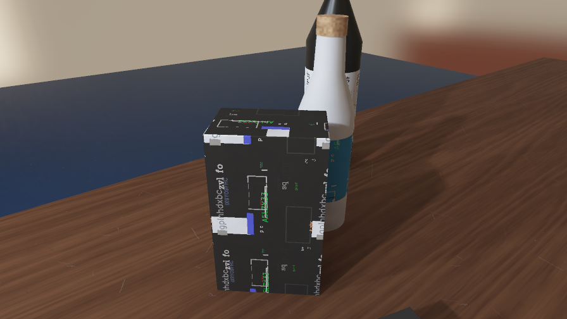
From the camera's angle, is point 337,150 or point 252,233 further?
point 337,150

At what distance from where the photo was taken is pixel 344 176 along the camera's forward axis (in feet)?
1.34

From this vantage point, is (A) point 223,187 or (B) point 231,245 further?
(B) point 231,245

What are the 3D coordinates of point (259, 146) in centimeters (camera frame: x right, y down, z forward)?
(-1.8, -1.0, 27.9)

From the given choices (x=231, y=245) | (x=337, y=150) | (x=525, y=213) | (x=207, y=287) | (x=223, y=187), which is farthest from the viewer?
(x=525, y=213)

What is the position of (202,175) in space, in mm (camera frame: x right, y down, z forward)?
(-119, 24, 546)

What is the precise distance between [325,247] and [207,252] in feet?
0.42

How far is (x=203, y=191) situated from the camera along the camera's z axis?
19.95 inches

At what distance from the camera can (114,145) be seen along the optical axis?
101.09 inches

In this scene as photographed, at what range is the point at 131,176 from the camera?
2180 millimetres

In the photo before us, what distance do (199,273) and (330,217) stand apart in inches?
6.08

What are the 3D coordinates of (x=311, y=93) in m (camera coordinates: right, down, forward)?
(0.028, -0.066, 0.374)

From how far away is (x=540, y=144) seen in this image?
0.66m

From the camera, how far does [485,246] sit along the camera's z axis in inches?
16.11

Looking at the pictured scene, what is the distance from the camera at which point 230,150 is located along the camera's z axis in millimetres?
282

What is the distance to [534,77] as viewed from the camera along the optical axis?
3.576 ft

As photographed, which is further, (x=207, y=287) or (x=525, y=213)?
(x=525, y=213)

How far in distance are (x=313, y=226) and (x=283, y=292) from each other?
81 mm

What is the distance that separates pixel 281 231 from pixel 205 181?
9.67 inches

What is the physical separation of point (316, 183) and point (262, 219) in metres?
0.06

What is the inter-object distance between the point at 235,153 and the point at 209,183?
3.6 cm

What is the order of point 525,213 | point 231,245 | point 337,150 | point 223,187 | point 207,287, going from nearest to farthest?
1. point 223,187
2. point 231,245
3. point 207,287
4. point 337,150
5. point 525,213

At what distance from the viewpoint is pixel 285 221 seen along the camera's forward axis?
30.9cm
